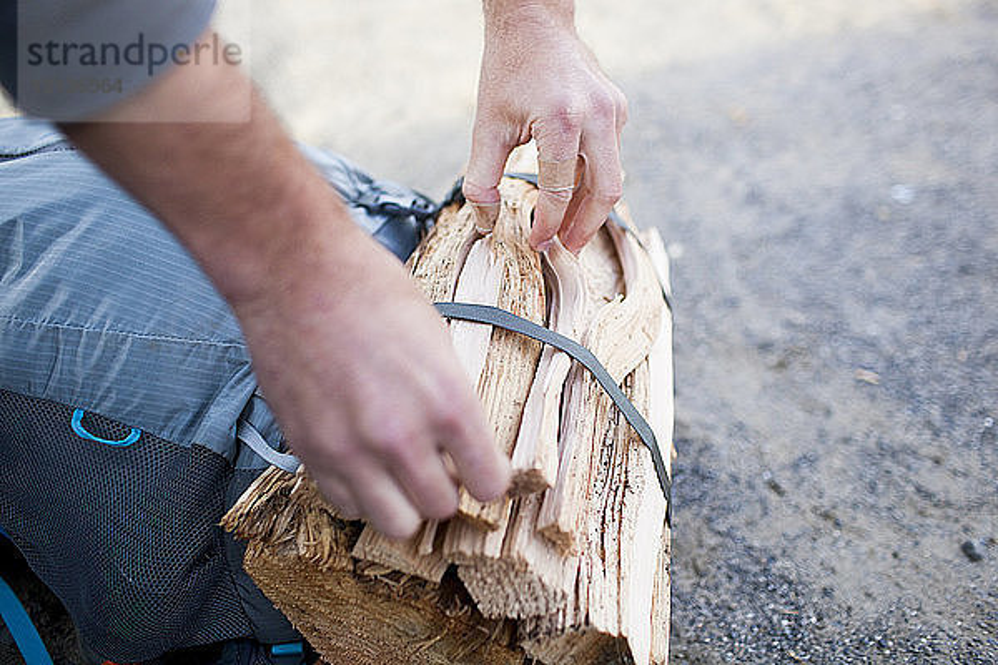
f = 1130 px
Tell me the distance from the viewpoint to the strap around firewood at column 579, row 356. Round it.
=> 67 cm
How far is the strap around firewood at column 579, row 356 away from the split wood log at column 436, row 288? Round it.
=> 12 cm
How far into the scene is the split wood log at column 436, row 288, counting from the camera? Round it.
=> 74 cm
